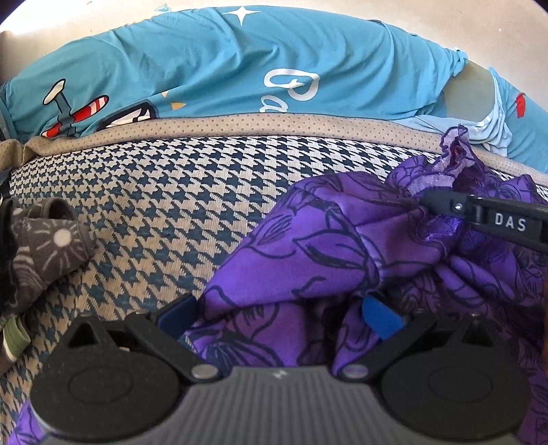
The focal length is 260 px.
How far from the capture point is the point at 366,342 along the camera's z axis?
12.1cm

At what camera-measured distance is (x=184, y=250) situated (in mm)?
194

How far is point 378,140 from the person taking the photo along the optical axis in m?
0.31

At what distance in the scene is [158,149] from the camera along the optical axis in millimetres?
278

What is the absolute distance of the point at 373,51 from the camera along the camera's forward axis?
26.8 cm

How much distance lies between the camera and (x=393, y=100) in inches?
12.04

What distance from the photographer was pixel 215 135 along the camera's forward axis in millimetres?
306

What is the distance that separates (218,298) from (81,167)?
0.931 ft

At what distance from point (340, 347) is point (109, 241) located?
7.75 inches

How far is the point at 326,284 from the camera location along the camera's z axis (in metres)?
0.12

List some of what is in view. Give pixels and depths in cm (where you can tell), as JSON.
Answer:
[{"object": "grey patterned garment", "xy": [45, 250]}, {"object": "purple garment", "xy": [325, 246], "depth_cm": 12.6}, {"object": "houndstooth bed cover", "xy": [154, 192], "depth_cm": 22.9}]

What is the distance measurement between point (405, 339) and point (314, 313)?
0.06 metres

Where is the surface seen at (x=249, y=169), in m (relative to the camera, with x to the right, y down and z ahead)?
(-0.031, -0.069, 0.257)

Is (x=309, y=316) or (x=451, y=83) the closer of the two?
(x=309, y=316)

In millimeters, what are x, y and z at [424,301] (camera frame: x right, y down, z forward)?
(84, 37, 129)

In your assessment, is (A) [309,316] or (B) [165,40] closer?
(A) [309,316]

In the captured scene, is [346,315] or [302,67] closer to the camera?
[346,315]
